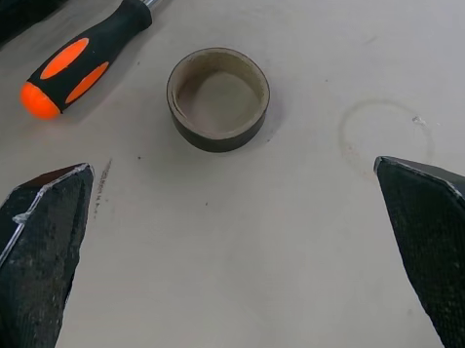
the screwdriver handle estimated length (inches)	3.4
the screwdriver handle - width (inches)	0.9
estimated depth of the screwdriver handle (inches)	7.8
